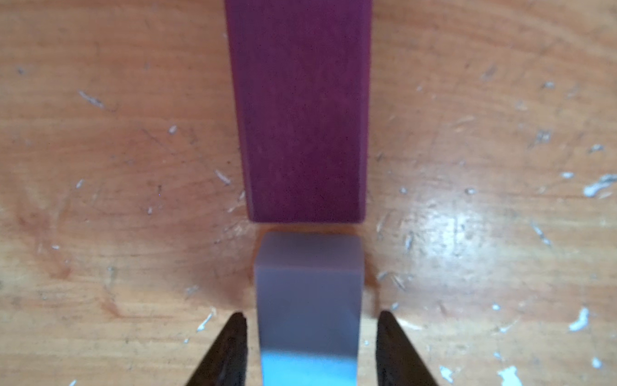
Query: Work out how far the spot at pixel (471, 297) is from the camera's viewpoint. Measure in centimeters. Tell me briefly.
Result: 10.0 centimetres.
Query: Work out how far the small light-blue wooden block at pixel (308, 293) is from the camera's viewpoint. Measure in centimeters. Tell me briefly.
Result: 8.4 centimetres.
Query: Work out how far the spot at pixel (616, 214) is from the camera's viewpoint. Measure in centimeters. Tell me briefly.
Result: 8.5 centimetres.
Query: Work out how far the spot at pixel (491, 74) is from the camera's viewpoint. Measure in centimeters. Tell me briefly.
Result: 7.1 centimetres.
Query: Work out how far the spot at pixel (38, 166) is from the camera's viewpoint. Measure in centimeters. Tell me briefly.
Result: 9.0 centimetres.
Query: Work out how far the spot at pixel (537, 260) is from the camera's viewpoint. Measure in centimeters. Tell me briefly.
Result: 9.2 centimetres.
Query: Camera-to-spot at pixel (284, 67) range? Measure in centimeters. Tell me briefly.
Result: Somewhere near 6.1 centimetres.
